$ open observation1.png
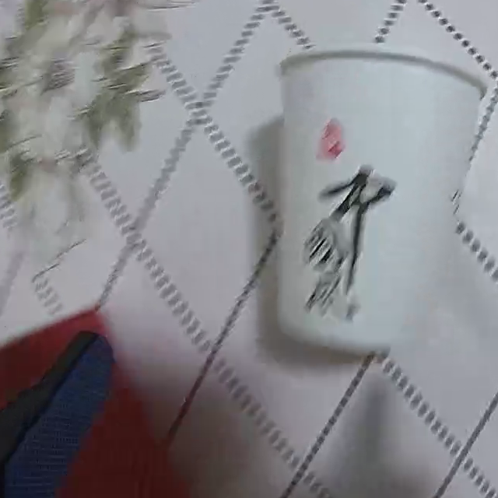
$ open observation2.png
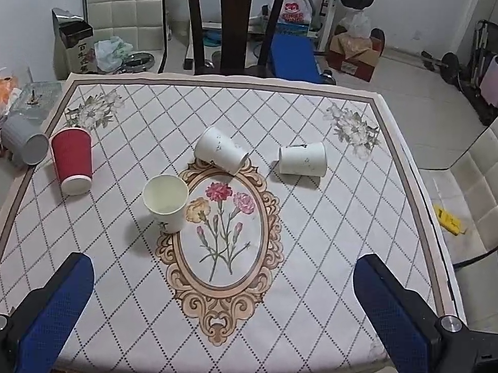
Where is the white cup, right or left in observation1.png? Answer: right
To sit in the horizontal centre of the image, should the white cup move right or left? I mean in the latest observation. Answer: right
